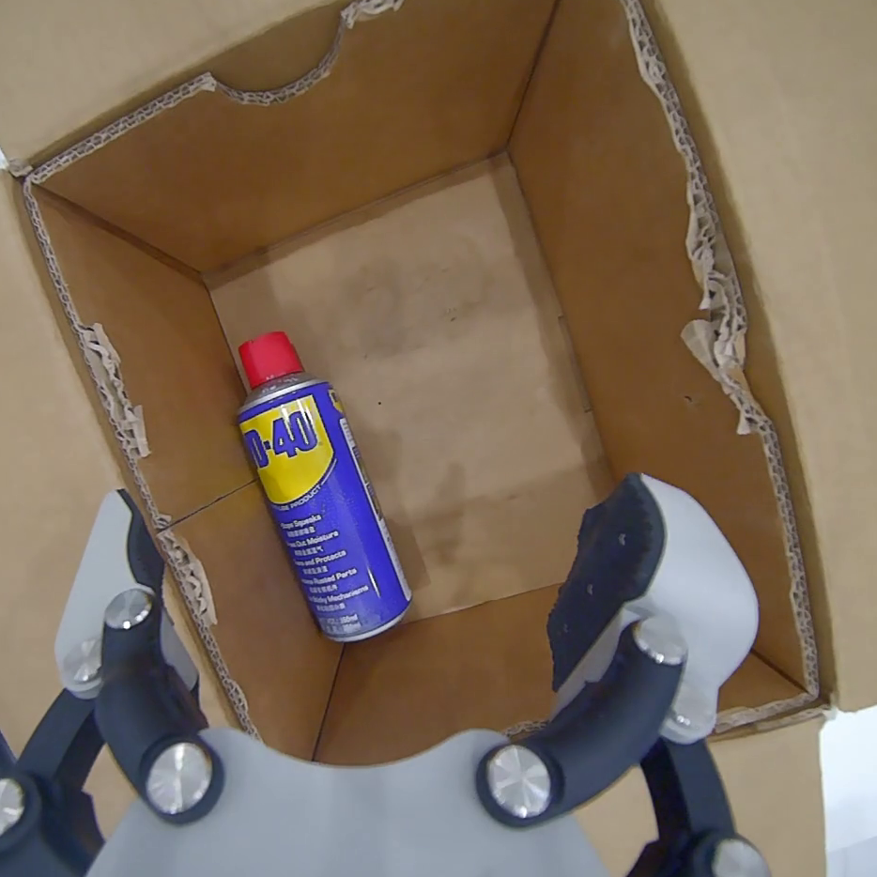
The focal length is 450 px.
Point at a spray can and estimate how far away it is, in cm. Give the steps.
Pixel: (322, 498)
Edges: (256, 337), (376, 635)
Span in the image = √((376 − 256)² + (635 − 337)²) = 321 px
Actual span ≈ 19.2 cm
Distance from the camera = focal length × actual span / span in the image = 450 × 19.2 / 321 = 26.9 cm
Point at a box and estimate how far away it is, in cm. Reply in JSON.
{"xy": [611, 273], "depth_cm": 20.9}
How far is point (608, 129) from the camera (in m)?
0.167
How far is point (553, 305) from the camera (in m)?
0.288
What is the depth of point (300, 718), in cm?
22.9
